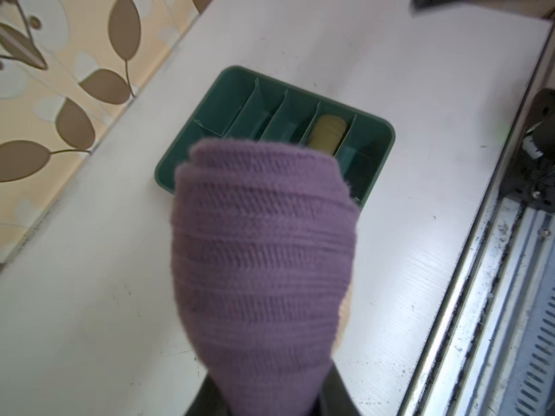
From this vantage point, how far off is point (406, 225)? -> approximately 0.364 metres
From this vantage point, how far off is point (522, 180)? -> approximately 0.347 metres
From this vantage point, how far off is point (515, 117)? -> approximately 0.389 metres
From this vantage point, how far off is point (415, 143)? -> approximately 0.401 metres
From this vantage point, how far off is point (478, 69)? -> approximately 0.423 metres
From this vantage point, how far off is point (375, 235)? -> approximately 0.367 metres
